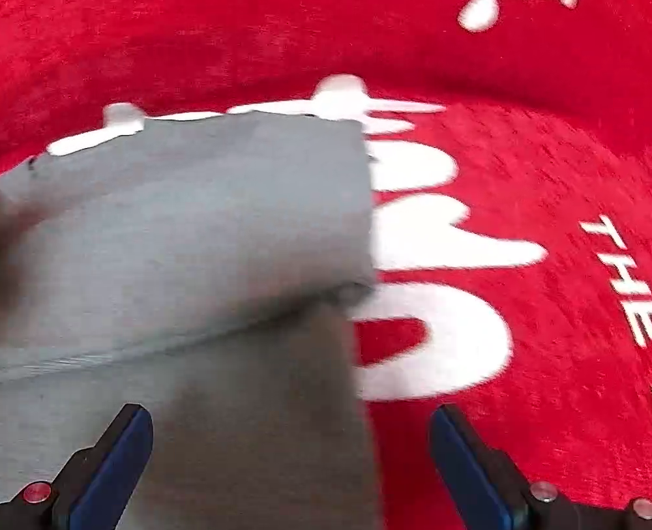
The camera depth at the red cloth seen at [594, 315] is 17.3 cm.
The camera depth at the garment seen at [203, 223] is 20.5 cm.
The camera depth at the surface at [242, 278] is 18.1 cm.
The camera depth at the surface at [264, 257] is 18.9 cm.
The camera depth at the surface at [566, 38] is 26.5 cm.
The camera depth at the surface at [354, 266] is 18.8 cm.
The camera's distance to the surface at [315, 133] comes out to 26.8 cm.
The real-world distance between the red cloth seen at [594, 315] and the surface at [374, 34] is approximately 24.0 cm.
